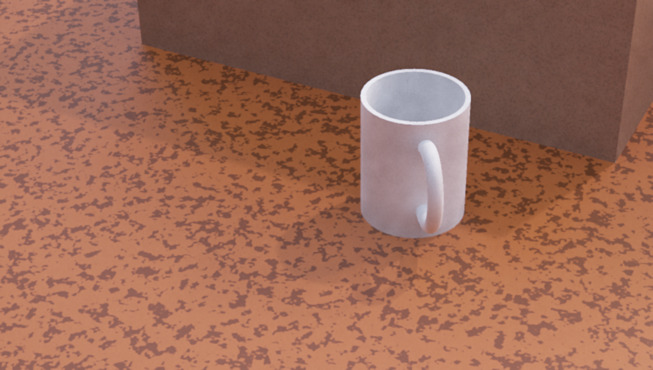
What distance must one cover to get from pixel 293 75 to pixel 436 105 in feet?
0.60

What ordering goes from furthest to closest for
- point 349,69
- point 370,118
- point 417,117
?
point 349,69 → point 417,117 → point 370,118

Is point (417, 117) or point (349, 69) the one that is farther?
point (349, 69)

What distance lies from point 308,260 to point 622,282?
19.5 centimetres

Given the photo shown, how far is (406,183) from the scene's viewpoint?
0.81 m

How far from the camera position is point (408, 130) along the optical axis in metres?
0.79

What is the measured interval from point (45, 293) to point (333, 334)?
0.18 m

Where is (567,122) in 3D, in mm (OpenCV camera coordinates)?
(169, -44, 903)

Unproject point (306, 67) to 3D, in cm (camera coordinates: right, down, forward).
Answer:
(-1.5, -9.0, 98.8)

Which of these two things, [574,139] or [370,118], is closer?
[370,118]

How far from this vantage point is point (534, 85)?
90.0cm

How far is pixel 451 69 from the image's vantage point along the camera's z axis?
0.93 metres

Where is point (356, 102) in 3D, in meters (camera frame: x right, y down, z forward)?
(0.023, -0.063, 0.976)

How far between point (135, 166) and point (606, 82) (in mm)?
331

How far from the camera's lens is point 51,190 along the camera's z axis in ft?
2.90

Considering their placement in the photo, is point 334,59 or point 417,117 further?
point 334,59

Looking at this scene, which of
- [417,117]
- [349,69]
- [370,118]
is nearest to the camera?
[370,118]

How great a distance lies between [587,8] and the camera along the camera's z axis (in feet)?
2.79

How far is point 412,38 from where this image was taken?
92.8 centimetres

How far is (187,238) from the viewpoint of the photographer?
835 mm

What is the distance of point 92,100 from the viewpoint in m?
0.98

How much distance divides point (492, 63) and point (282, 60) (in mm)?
176

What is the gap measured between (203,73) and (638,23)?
0.34 m
